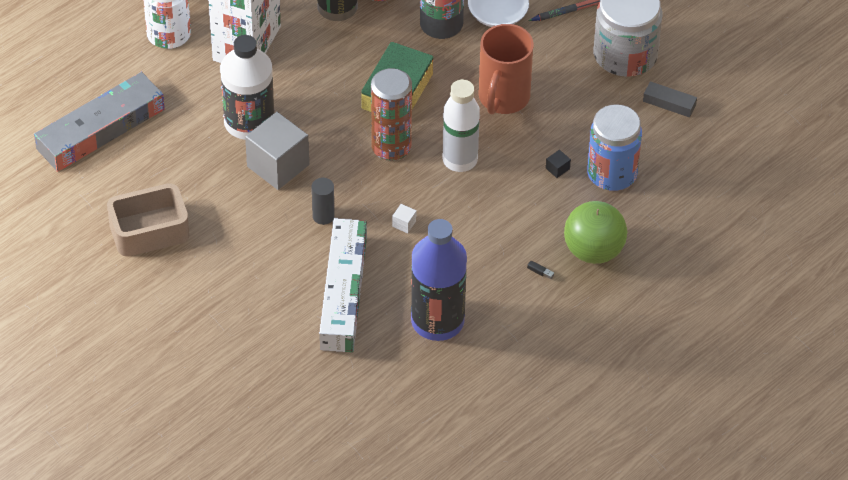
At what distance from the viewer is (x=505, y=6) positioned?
13.425 feet

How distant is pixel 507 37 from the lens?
12.984ft

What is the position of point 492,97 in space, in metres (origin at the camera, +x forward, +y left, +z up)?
(3.905, -0.090, 0.188)

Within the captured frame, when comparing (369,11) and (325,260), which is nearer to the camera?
(325,260)

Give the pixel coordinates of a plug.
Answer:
[540, 269]

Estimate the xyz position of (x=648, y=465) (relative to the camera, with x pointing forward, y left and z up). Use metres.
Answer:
(3.643, -0.276, -0.277)

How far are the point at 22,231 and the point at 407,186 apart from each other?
50.7 centimetres

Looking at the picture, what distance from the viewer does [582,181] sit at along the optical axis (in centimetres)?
391.2

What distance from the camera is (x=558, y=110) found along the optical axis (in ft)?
13.075

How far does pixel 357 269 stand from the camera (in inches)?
148.56

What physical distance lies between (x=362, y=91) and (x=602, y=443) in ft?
2.019

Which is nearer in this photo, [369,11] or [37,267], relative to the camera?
[37,267]

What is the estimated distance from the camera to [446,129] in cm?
386.6

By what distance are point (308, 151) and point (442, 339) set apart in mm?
333

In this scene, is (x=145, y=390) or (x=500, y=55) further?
(x=500, y=55)

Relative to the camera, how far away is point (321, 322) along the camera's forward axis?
3.723 m

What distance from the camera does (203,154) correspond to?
3.933 meters

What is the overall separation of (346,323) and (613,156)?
0.421 metres
